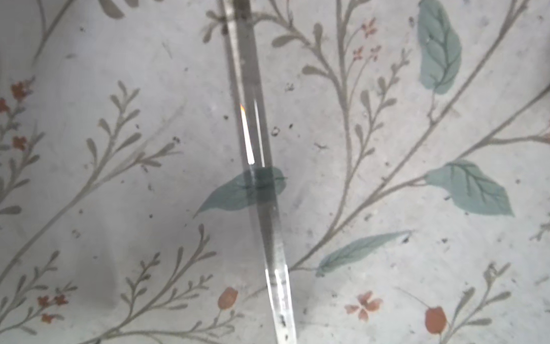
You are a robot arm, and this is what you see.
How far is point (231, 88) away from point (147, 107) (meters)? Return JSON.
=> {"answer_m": 0.023}
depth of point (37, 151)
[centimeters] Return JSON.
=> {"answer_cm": 8.6}
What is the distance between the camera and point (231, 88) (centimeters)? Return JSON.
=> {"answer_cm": 8.9}
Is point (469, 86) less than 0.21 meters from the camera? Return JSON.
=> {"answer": true}
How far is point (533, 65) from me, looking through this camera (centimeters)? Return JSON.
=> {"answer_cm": 10.0}
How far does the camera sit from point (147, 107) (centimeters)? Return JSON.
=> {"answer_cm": 8.7}
